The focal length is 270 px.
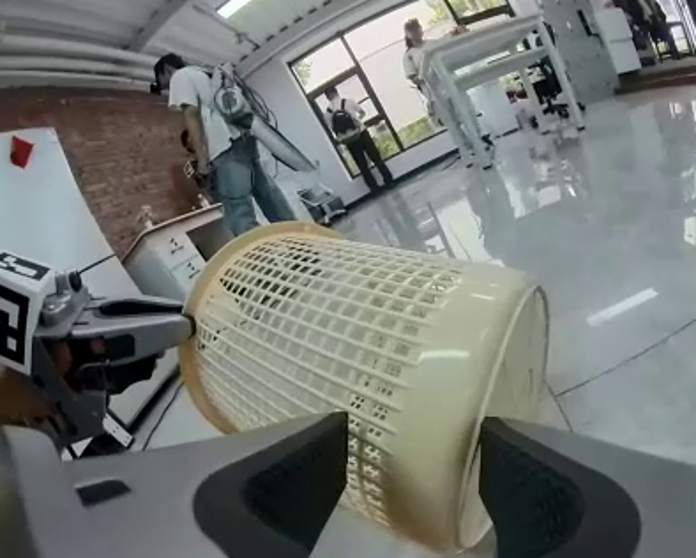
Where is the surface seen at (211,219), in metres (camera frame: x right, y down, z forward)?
(-1.084, -0.460, 2.072)

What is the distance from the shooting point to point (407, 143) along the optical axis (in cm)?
392.6

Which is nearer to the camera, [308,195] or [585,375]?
[585,375]

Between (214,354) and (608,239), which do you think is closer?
(214,354)

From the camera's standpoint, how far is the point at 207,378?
21.9 cm

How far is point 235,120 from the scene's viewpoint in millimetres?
1367

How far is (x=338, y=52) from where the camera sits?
3.528 meters

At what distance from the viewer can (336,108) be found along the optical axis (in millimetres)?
3244

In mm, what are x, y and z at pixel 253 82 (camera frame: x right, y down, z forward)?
(-1612, -3045, 3737)

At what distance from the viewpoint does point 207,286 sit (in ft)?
0.815

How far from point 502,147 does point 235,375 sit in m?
2.635

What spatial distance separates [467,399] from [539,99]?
353.4 centimetres

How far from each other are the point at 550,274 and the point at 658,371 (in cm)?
24.0

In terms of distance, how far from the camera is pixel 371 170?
381.9 cm

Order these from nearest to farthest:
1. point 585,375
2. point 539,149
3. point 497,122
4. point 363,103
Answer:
point 585,375 < point 539,149 < point 497,122 < point 363,103

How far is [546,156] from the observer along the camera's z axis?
100.5 centimetres

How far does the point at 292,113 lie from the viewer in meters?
3.885

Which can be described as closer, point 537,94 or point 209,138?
point 209,138

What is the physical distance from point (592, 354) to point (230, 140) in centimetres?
170.1

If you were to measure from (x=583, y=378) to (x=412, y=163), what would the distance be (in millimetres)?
4158

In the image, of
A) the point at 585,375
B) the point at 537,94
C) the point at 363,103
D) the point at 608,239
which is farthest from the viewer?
the point at 363,103

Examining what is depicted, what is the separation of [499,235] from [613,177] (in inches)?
15.50

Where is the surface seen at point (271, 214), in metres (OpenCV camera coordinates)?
(-0.470, -0.387, 1.634)
